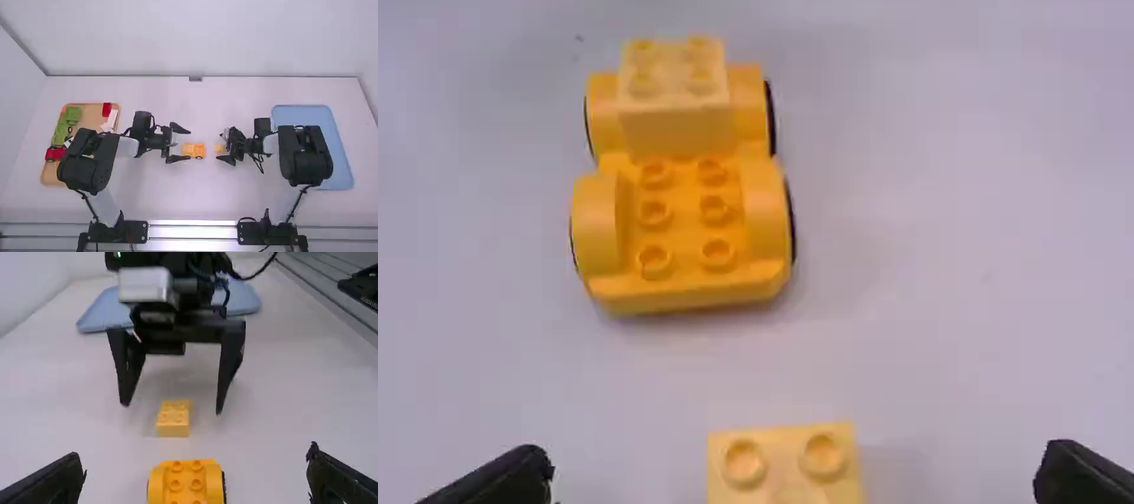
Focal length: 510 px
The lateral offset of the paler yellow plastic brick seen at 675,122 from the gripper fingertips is thirty-seven millimetres to the left.
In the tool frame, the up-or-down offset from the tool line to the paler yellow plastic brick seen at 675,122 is fifty millimetres up.
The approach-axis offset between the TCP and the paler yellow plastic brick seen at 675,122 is eighty-nine millimetres.
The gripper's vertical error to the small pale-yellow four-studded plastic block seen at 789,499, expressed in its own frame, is fourteen millimetres down.
